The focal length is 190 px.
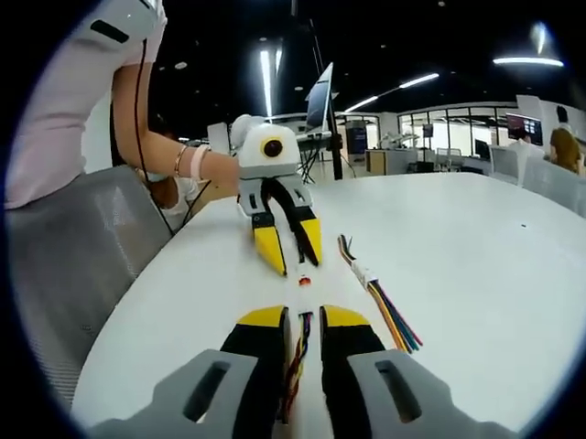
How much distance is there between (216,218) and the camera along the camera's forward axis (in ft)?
1.26

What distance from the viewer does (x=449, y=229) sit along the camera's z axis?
0.21 m

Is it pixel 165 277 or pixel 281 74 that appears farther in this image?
pixel 281 74

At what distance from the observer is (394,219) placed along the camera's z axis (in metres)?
0.27

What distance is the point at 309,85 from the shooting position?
397.8cm

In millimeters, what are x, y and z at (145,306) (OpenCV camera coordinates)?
(-155, 84, 134)

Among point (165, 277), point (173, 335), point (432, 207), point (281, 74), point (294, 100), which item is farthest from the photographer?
point (294, 100)

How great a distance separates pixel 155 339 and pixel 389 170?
521.6 cm

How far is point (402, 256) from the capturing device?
17.8 cm

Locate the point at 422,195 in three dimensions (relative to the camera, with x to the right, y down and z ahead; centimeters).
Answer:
(28.3, -6.5, 37.6)

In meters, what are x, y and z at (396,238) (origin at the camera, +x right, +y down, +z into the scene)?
(0.119, 0.018, 0.217)

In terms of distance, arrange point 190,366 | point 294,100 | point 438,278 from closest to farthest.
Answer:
point 190,366
point 438,278
point 294,100

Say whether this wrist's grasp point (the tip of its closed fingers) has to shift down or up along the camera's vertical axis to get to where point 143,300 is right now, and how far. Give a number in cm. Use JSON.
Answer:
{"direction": "down", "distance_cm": 2.6}

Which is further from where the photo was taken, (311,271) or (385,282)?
(311,271)

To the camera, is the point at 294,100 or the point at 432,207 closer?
the point at 432,207

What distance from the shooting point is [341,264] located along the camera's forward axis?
0.18m

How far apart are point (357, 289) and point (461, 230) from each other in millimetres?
193

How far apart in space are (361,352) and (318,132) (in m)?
0.60

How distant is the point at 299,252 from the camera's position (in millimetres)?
210

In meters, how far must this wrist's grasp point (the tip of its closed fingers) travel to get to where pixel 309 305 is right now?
0.01

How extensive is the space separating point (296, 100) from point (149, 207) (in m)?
5.80

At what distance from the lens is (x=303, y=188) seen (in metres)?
0.23

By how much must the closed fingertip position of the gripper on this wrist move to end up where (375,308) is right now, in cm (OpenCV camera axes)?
(4.5, 0.7, -0.4)

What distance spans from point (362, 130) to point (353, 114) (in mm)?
608

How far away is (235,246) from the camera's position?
0.807 ft

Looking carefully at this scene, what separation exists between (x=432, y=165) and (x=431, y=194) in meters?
4.64

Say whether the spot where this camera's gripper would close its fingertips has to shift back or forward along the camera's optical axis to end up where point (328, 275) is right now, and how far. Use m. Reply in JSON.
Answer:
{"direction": "forward", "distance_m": 0.043}
